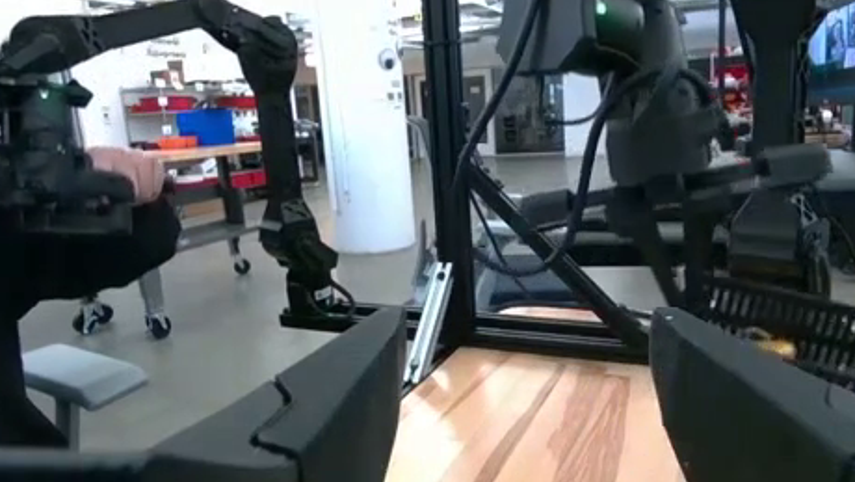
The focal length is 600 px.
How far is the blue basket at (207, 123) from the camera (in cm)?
361.1
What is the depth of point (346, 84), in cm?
398.5
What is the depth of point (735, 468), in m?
0.08
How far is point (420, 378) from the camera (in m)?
0.67
